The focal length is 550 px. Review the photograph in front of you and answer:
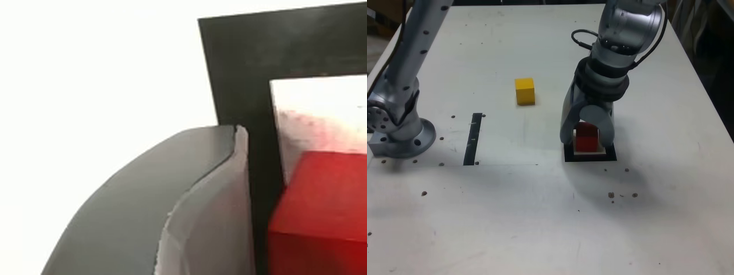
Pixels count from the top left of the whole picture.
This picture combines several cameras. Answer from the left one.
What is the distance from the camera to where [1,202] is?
0.212 metres

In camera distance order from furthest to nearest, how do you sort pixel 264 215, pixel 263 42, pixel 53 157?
pixel 53 157 → pixel 264 215 → pixel 263 42

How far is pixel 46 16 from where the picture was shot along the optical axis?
0.548 ft

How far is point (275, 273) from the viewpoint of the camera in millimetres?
124

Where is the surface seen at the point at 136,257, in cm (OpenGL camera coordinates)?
(-0.7, -1.8, -8.3)

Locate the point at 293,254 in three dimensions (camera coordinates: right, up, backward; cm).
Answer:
(2.5, -2.7, -12.0)

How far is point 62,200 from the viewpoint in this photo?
199 millimetres

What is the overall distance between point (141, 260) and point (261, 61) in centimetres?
8.0

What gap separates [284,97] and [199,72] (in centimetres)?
2.5

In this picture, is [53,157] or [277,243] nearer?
[277,243]

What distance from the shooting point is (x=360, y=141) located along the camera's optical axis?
0.476 feet

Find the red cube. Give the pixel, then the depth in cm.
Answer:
[366,247], 11.3 cm

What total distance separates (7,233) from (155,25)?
4.40 inches

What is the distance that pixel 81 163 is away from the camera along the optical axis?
187 millimetres

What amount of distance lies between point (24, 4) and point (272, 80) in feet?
0.252

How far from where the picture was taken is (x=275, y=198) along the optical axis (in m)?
0.164

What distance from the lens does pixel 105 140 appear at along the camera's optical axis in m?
0.179

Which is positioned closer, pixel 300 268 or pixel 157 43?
pixel 300 268
